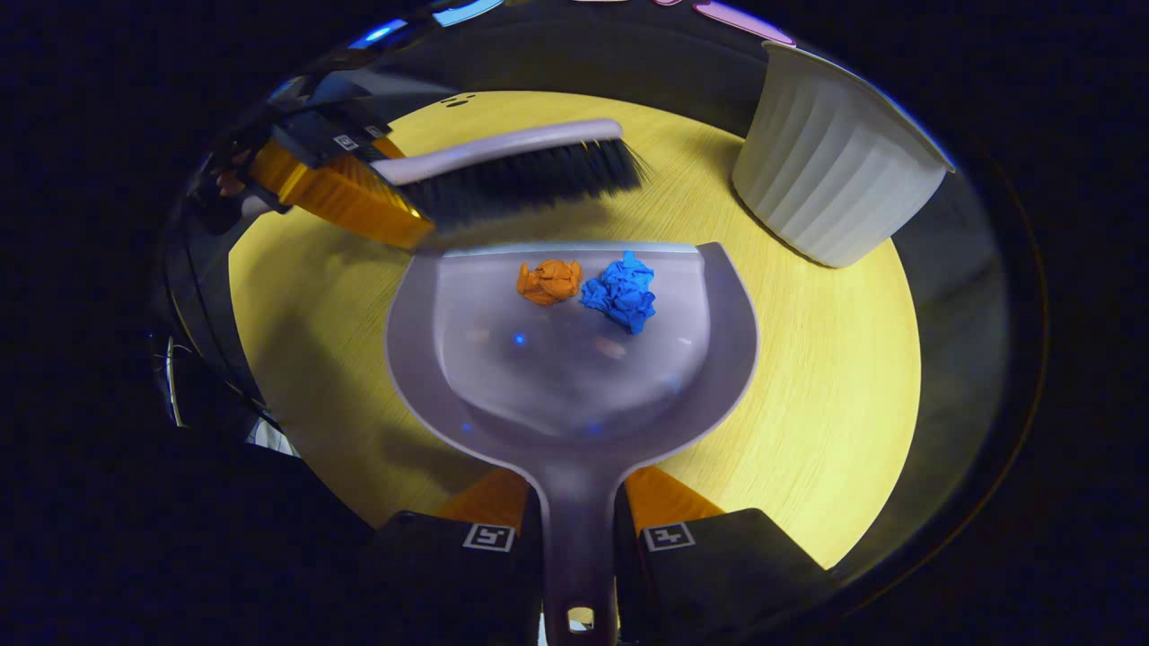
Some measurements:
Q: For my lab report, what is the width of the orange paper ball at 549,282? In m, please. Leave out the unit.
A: 0.038
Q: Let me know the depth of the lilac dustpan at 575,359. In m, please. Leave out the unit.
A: 0.165
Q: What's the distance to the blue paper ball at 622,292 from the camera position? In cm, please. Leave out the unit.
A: 16.5
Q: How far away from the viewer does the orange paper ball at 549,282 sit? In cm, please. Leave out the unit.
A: 16.4
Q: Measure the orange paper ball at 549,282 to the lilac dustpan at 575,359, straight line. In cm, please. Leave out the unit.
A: 5.2
